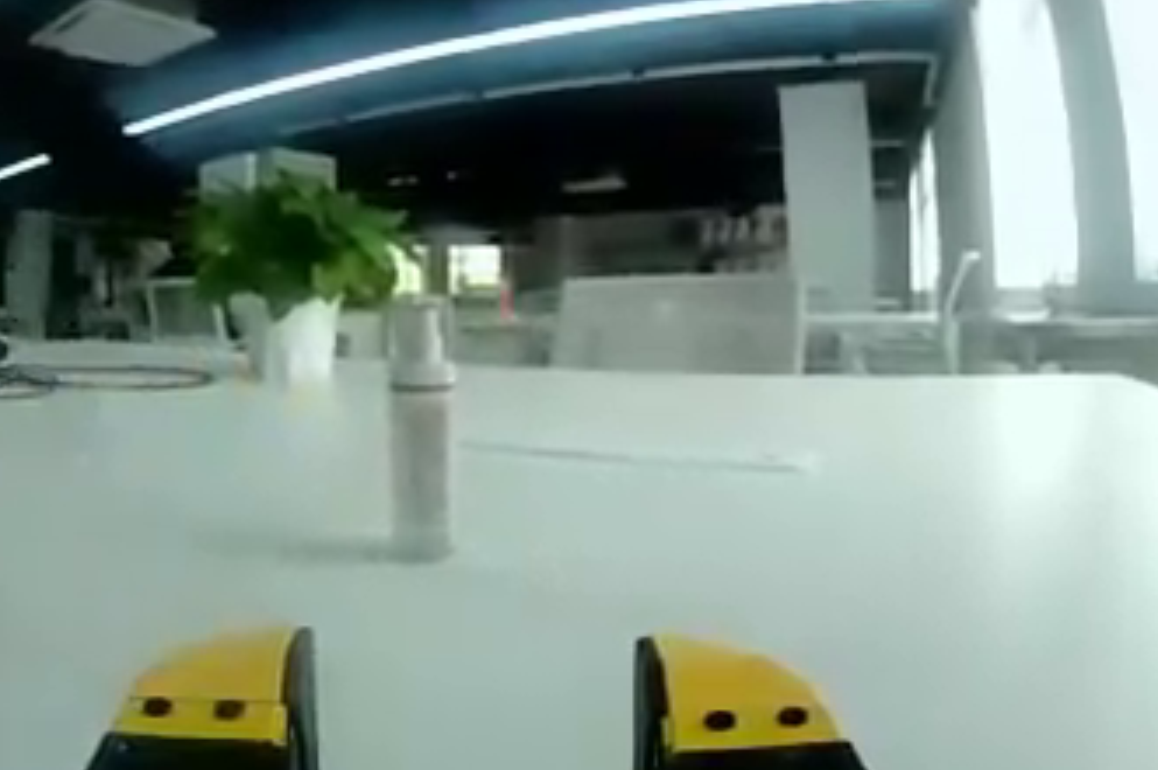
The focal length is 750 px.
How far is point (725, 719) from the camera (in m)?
0.08
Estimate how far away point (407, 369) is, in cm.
33.3
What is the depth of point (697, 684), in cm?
8.5
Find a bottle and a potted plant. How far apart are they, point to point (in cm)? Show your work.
Bottle: pixel (421, 376), depth ≈ 33.1 cm
Potted plant: pixel (292, 253), depth ≈ 102.4 cm
Offset in the image plane ≈ 27.1 cm
Depth offset = 102.4 - 33.1 = 69.3 cm
Total distance = sqrt(offset in the image plane^2 + depth offset^2) = sqrt(27.1^2 + 69.3^2) = 74.4 cm
